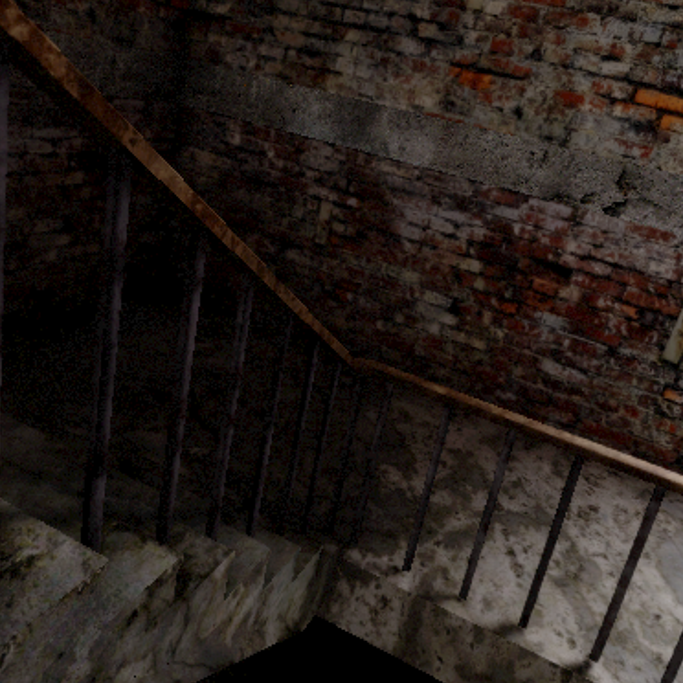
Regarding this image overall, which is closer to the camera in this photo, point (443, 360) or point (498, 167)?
point (498, 167)

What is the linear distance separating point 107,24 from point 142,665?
3381 millimetres

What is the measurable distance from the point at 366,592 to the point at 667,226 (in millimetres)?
2325

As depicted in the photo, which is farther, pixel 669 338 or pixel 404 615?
pixel 669 338

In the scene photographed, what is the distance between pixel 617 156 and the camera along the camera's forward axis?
2.92 m

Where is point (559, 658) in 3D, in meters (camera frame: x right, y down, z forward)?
(0.80, 1.12, 2.18)

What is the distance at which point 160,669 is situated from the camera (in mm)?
1428

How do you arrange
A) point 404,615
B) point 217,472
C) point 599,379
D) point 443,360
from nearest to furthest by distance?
point 217,472, point 404,615, point 599,379, point 443,360

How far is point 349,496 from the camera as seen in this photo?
2.82 metres

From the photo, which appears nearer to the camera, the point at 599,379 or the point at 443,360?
the point at 599,379

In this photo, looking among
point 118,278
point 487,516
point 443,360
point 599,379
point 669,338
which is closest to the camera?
point 118,278

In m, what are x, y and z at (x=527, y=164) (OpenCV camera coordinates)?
(1.07, -1.02, 3.15)

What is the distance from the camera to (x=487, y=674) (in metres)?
2.31

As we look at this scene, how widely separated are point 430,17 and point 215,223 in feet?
8.81

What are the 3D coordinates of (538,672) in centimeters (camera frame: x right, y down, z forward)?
(73, 118, 220)

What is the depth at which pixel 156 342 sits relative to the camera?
389 centimetres

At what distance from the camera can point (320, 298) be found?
4043 millimetres

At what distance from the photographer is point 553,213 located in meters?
3.17

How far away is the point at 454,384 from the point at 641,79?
2.09 meters

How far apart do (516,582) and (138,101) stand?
11.5 feet

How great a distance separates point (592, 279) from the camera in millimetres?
3183

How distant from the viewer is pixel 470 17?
3049mm

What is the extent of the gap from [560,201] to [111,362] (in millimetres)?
2739
